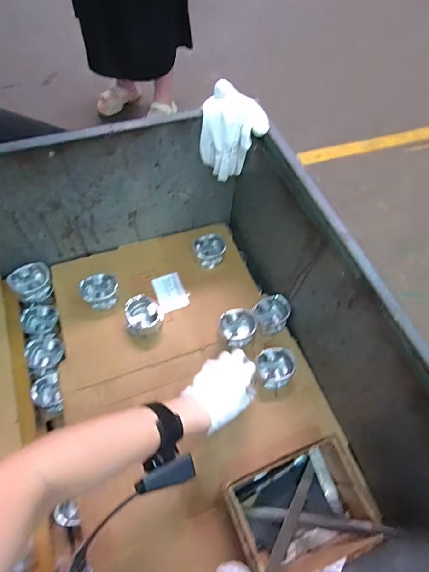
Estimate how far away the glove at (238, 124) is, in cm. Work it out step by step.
Opposite edges: (248, 96), (203, 164)
Physical size ≈ 15.9 cm
Apparent size = √((248 − 203)² + (164 − 96)²) = 82 px
Focal length ≈ 340 px
Distance from the camera = focal length × physical size / apparent size = 340 × 15.9 / 82 = 65.9 cm
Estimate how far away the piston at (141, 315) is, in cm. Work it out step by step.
Opposite edges: (143, 294), (143, 336)
Physical size ≈ 8.9 cm
Apparent size = 336 − 294 = 42 px
Distance from the camera = focal length × physical size / apparent size = 340 × 8.9 / 42 = 72.0 cm
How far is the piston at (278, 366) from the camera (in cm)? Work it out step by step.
Opposite edges: (275, 347), (275, 390)
Physical size ≈ 8.6 cm
Apparent size = 390 − 347 = 43 px
Distance from the camera = focal length × physical size / apparent size = 340 × 8.6 / 43 = 68.0 cm
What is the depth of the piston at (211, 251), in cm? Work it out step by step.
Opposite edges: (201, 235), (217, 266)
Physical size ≈ 8.2 cm
Apparent size = √((217 − 201)² + (266 − 235)²) = 35 px
Distance from the camera = focal length × physical size / apparent size = 340 × 8.2 / 35 = 79.7 cm
